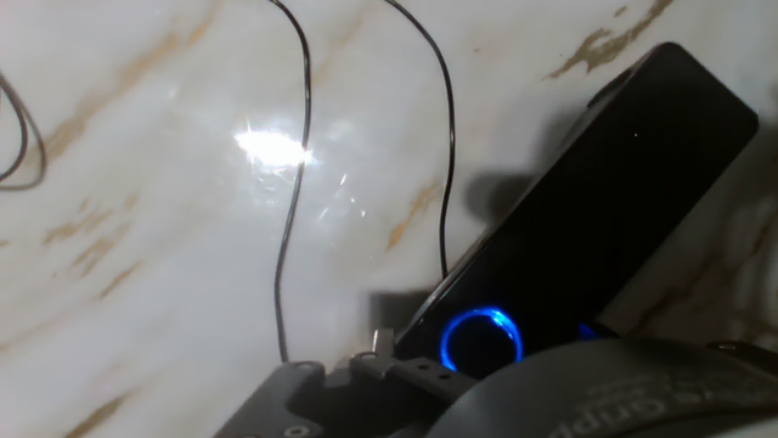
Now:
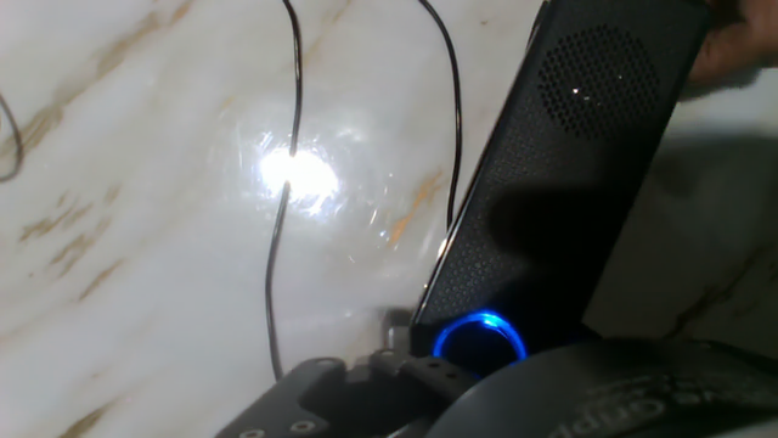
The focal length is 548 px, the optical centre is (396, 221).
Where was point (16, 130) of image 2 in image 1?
[40, 141]
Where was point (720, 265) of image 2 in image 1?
[679, 269]
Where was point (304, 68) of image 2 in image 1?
[313, 88]
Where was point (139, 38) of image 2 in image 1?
[158, 56]
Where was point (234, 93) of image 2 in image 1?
[246, 109]
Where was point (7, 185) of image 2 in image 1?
[32, 192]
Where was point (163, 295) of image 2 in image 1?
[179, 293]
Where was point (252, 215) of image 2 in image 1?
[262, 221]
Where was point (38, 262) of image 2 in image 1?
[61, 263]
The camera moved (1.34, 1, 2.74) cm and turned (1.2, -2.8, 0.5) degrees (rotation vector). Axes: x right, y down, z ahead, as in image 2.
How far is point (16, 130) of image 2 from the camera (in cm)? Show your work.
Same point in image 1: (40, 141)
Lens distortion: small
Corrected for the turn = (40, 141) rotated by (-1.2, 2.8, -0.5) degrees = (77, 158)
Parallax in x = 77 - 16 = 61 px
Pixels from centre = 77 - 396 = -319 px
Depth = (focal length * move right - pixels from centre * move ahead) / parallax = (548 * 1.34 - (-319) * 2.74) / 61 = (734.32 - (-874.06)) / 61 = 1608.38 / 61 = 26.4 cm
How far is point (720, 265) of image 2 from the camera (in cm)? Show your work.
Same point in image 1: (679, 269)
Lens distortion: small
Corrected for the turn = (679, 269) rotated by (-1.2, 2.8, -0.5) degrees = (715, 279)
Parallax in y = 279 - 265 = 14 px
Pixels from centre = 279 - 221 = 58 px
Depth = (focal length * move down - pixels from centre * move ahead) / parallax = (548 * 1 - 58 * 2.74) / 14 = (548 - 158.92) / 14 = 389.08 / 14 = 27.8 cm
